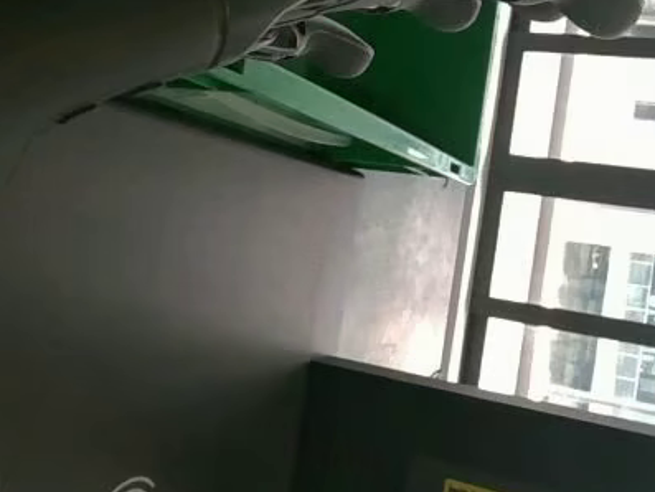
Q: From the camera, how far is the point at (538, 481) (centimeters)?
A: 40.4 cm.
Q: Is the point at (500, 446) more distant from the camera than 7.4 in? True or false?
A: True.
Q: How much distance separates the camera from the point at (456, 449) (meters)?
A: 0.431 m.
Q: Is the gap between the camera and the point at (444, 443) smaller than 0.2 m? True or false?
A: False.
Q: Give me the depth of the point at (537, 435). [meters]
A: 0.408 m.
